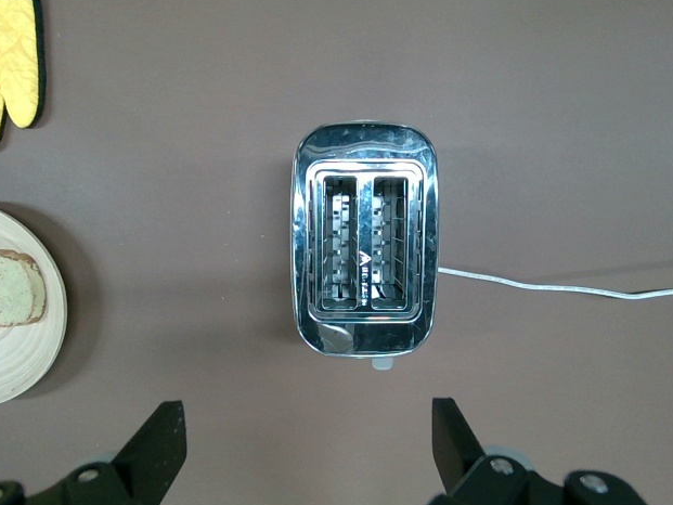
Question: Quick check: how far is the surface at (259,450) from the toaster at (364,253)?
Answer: 15.9 inches

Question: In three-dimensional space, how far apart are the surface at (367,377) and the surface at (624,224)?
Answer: 17.6 inches

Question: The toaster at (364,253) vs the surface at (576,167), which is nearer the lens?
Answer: the toaster at (364,253)

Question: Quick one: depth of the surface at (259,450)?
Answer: 25.7 inches

